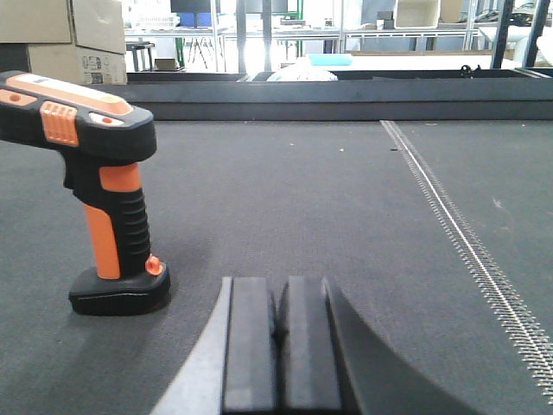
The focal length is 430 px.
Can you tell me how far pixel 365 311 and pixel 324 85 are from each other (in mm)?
647

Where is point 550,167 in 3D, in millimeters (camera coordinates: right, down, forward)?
(400, -39, 625)

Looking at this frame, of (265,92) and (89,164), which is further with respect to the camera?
(265,92)

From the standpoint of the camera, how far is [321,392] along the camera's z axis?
77mm

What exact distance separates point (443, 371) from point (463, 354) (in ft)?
0.080

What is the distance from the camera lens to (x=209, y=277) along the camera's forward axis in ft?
1.270

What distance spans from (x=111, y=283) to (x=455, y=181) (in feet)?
1.493

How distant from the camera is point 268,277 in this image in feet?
1.268

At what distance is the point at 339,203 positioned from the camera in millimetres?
528

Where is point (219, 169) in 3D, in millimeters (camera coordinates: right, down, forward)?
(-81, -36, 649)

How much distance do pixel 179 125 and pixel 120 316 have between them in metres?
0.613

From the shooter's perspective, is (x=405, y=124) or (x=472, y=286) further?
(x=405, y=124)

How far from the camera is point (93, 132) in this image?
0.263 meters

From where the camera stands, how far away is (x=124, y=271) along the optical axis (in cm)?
32.7

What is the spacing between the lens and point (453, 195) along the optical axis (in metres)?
0.542

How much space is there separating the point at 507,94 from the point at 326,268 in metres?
0.675

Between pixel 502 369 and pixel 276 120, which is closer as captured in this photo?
pixel 502 369

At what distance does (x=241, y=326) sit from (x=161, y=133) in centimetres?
80.3

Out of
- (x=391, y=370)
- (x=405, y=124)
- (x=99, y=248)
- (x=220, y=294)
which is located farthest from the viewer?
(x=405, y=124)

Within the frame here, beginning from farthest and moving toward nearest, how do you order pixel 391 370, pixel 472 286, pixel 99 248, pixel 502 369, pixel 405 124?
pixel 405 124 > pixel 472 286 > pixel 99 248 > pixel 502 369 > pixel 391 370

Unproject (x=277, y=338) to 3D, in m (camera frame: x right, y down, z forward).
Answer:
(0.001, 0.030, 0.091)

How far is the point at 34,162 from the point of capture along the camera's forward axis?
699mm

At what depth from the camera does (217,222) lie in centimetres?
48.7
